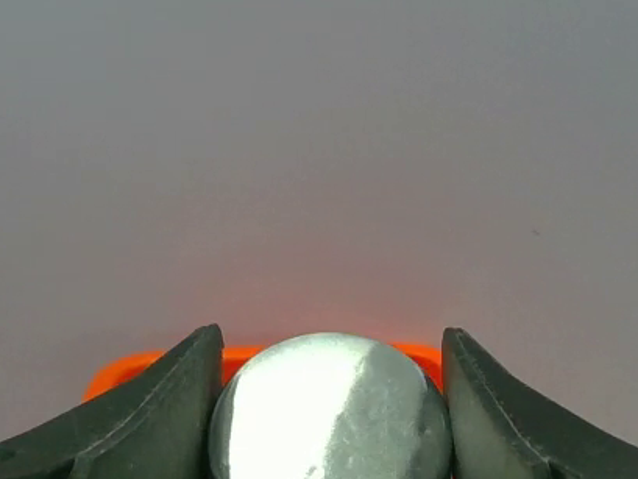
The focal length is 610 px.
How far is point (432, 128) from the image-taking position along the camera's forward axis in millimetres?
480

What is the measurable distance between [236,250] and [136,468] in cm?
45.0

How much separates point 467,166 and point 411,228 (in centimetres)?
6.9

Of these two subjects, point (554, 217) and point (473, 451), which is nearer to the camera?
point (473, 451)

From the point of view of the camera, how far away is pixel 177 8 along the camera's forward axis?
461mm

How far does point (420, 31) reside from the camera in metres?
0.455

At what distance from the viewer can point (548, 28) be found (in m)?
0.443

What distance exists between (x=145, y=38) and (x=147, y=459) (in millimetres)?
432

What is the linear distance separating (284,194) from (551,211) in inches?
8.67

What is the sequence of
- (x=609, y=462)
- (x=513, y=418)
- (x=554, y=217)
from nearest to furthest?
(x=609, y=462) → (x=513, y=418) → (x=554, y=217)

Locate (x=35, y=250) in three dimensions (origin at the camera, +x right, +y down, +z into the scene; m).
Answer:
(-0.246, 0.010, 0.548)

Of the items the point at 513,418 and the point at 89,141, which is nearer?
the point at 513,418

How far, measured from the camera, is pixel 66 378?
1.942 ft

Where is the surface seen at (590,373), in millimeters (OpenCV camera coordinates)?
(246, 121, 532)

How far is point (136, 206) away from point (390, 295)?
229 millimetres

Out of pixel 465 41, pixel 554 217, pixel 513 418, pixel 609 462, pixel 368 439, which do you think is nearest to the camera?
pixel 609 462

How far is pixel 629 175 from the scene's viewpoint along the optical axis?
471 mm

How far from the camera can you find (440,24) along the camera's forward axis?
1.481 feet

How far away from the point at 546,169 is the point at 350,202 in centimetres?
16.1

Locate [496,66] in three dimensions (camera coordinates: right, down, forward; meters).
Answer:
(0.134, -0.130, 0.457)

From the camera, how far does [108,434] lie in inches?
3.35

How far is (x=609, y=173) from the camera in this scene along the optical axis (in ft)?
1.553
